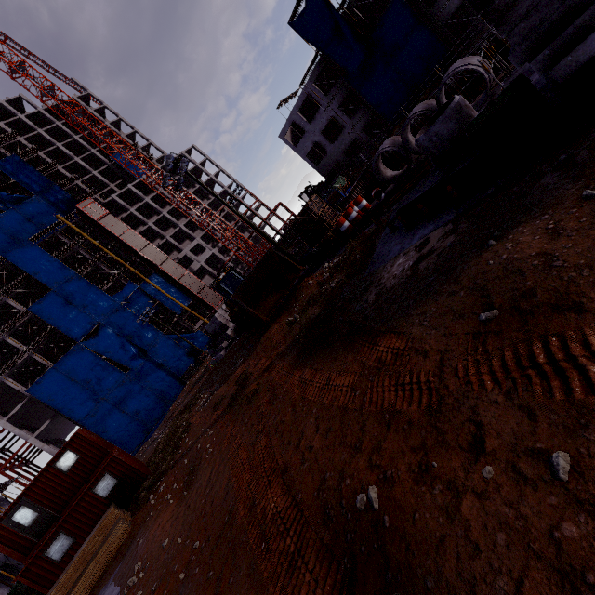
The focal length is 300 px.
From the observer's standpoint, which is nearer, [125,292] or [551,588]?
[551,588]

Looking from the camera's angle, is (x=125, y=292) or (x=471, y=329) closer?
(x=471, y=329)

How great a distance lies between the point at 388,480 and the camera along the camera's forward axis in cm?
339

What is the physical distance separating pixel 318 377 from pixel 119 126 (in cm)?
8641

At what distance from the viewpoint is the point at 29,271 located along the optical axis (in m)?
43.5

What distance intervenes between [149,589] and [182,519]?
1544 mm

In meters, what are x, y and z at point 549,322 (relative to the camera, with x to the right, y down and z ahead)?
(2.61, 0.25, 3.08)

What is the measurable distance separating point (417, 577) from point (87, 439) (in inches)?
888

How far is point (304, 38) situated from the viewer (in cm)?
3172

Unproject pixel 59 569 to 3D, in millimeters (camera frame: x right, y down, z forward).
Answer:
(-11604, 13232, 14477)

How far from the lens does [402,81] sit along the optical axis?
1219 inches

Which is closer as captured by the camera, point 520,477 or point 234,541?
point 520,477

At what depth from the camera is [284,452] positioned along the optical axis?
6082mm

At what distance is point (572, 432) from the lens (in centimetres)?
231

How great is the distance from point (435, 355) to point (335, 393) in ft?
7.58

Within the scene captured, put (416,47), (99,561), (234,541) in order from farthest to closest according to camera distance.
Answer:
(416,47)
(99,561)
(234,541)

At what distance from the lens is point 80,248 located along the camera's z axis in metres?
49.3

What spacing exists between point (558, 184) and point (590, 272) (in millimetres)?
2183

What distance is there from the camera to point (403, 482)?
3.15m

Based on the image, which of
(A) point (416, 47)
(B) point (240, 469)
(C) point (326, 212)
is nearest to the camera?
(B) point (240, 469)

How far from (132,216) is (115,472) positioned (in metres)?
53.5

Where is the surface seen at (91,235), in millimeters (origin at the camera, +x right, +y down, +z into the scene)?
(-38157, -11456, 55125)

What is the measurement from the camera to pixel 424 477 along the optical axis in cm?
302
